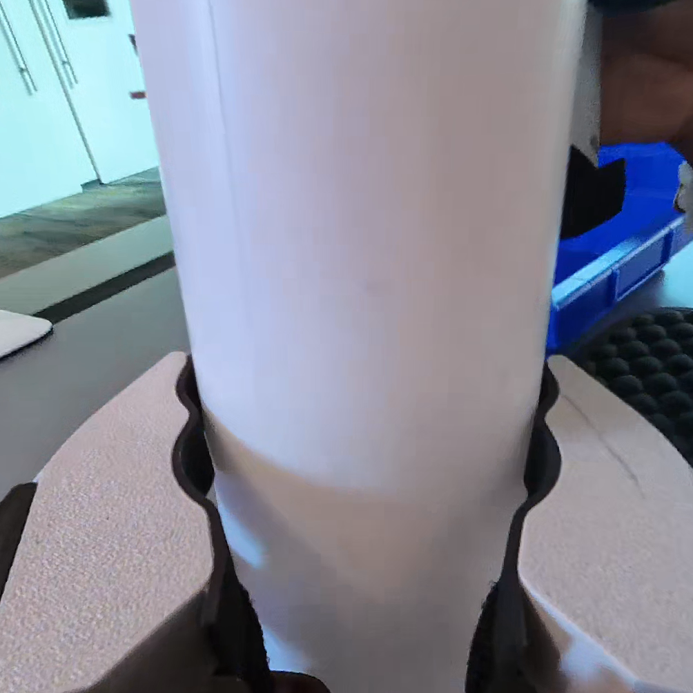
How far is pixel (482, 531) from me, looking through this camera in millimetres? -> I'd say 102 mm.
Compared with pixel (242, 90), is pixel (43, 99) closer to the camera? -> no
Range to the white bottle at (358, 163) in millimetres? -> Its depth is about 72 mm.
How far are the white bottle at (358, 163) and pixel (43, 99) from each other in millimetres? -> roughly 5443 mm
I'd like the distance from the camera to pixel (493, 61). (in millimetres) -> Depth: 70 mm.
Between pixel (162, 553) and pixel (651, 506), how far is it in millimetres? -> Just about 71 mm.
